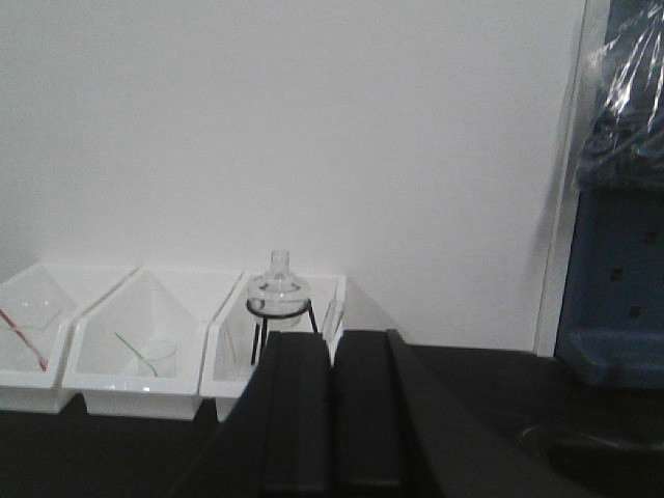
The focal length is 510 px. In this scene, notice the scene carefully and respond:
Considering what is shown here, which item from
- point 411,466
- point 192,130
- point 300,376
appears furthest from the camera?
point 192,130

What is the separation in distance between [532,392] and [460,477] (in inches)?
27.61

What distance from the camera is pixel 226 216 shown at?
760 mm

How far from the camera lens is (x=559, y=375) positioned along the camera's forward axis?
0.734 metres

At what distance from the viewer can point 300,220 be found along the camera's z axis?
757 millimetres

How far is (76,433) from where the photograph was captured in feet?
1.931

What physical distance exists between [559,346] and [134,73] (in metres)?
0.724

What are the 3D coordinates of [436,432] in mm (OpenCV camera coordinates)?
(16, 30, 77)

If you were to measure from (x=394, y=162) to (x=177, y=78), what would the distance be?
1.052ft

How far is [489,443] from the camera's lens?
0.074 metres

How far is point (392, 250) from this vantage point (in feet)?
2.503

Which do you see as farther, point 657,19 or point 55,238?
point 55,238

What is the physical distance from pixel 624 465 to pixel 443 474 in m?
0.632

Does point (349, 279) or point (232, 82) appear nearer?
point (232, 82)

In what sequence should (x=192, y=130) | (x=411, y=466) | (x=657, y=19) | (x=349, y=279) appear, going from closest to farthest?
(x=411, y=466)
(x=657, y=19)
(x=192, y=130)
(x=349, y=279)

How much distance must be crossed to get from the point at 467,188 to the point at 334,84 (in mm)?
237

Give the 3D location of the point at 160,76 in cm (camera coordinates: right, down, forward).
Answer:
(-23.3, -21.3, 70.7)

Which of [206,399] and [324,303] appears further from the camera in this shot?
[324,303]

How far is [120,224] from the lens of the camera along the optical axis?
30.42 inches

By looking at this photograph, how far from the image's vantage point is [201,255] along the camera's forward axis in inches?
30.74

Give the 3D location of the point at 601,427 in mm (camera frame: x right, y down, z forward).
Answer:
(328, 239, 628)

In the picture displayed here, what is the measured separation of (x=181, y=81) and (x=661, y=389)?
778 millimetres

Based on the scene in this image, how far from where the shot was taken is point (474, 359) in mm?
767
